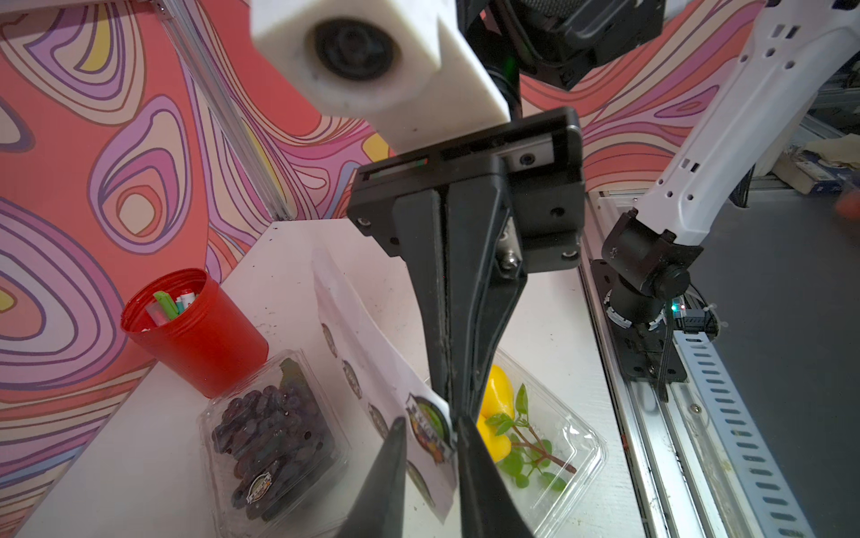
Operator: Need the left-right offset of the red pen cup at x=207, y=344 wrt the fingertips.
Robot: Just about 29.7 centimetres left.
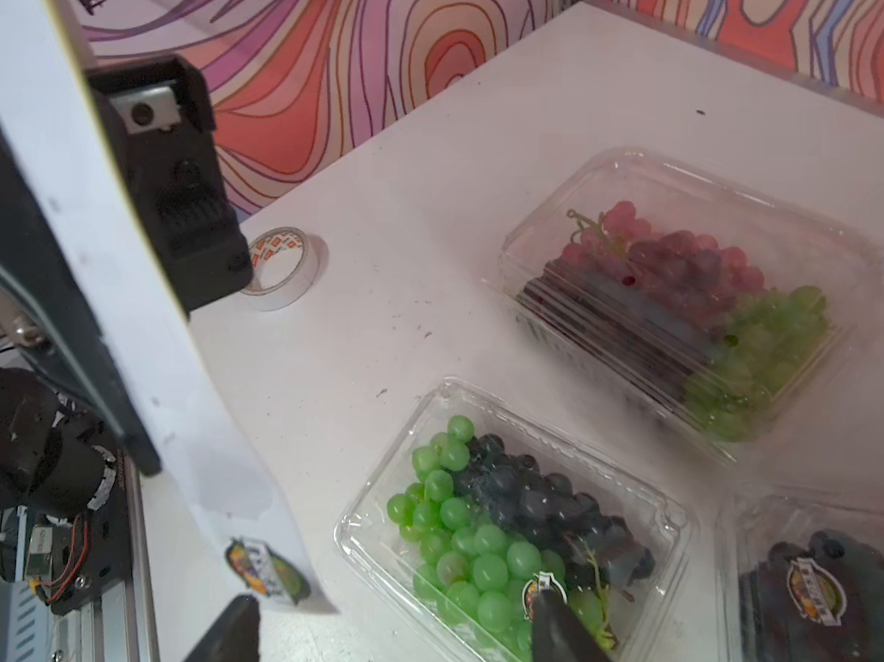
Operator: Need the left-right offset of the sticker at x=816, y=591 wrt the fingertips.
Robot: Just about 18.1 centimetres right.
